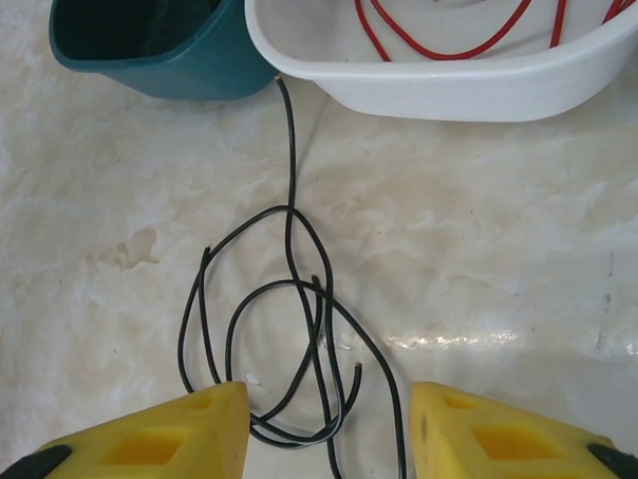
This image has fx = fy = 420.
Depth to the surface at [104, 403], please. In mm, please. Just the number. 274
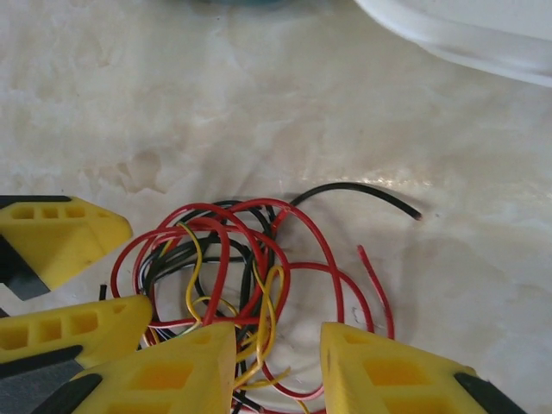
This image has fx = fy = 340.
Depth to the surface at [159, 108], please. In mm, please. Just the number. 205
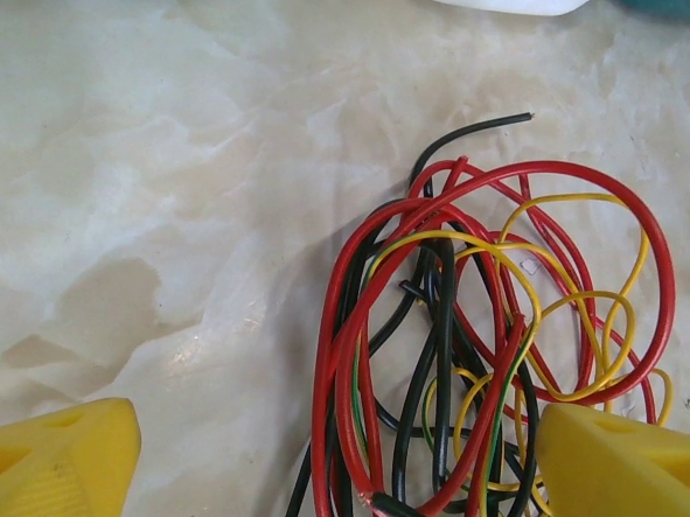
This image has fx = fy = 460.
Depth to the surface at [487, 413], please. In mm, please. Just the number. 128
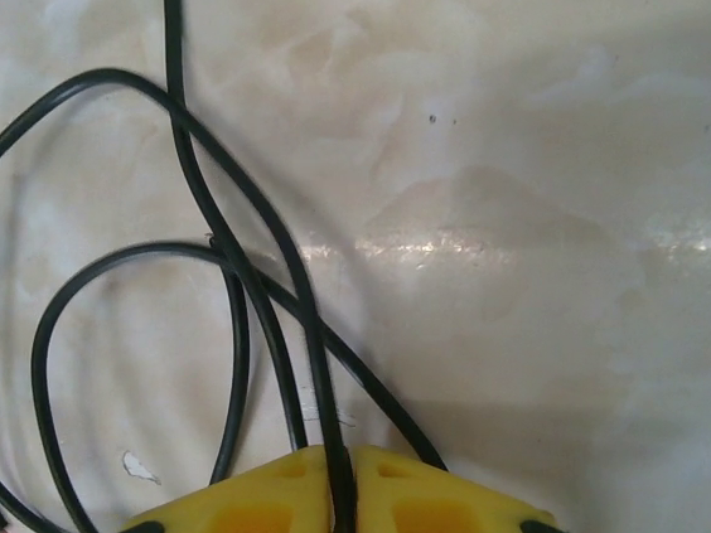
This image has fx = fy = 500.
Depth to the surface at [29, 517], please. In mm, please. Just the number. 129
